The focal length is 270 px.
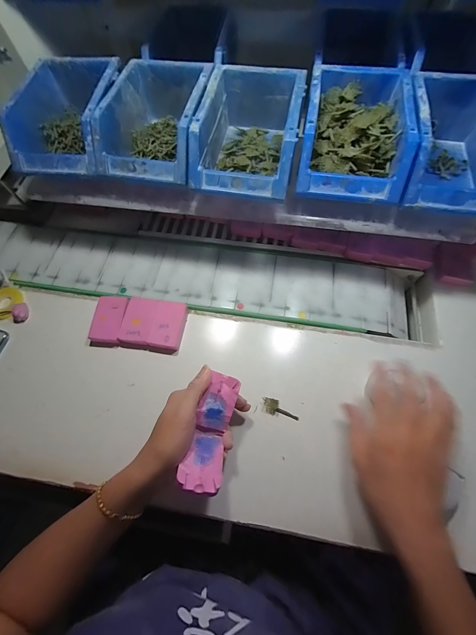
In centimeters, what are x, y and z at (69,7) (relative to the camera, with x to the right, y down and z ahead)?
(-25.9, -47.8, 41.6)

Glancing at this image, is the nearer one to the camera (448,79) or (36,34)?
(448,79)

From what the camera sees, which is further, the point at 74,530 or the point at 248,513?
the point at 248,513

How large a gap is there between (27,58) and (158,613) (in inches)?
28.25

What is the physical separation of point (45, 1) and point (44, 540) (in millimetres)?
691

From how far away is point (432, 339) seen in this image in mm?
405

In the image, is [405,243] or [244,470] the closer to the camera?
[244,470]

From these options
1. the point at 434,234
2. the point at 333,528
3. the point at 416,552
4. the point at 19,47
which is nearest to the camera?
the point at 416,552

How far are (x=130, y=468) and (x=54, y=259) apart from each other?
37.5 centimetres

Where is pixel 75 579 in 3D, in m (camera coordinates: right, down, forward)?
(-0.158, 0.255, 0.262)

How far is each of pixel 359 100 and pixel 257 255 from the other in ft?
0.817

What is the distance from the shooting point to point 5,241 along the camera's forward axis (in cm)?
48.4

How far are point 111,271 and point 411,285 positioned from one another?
50.8 cm

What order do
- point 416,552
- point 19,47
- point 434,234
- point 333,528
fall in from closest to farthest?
point 416,552
point 333,528
point 434,234
point 19,47

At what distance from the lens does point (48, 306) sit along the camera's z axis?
0.440 meters

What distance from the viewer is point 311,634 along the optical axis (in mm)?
328

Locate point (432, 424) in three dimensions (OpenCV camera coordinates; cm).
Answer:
(19.6, 10.7, 27.2)

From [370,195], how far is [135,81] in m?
0.361

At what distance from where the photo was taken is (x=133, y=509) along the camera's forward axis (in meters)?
0.286

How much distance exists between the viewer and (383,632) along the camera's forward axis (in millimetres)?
352

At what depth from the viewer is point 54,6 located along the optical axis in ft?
1.306

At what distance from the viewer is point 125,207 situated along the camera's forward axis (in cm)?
38.4

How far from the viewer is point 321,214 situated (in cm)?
36.2
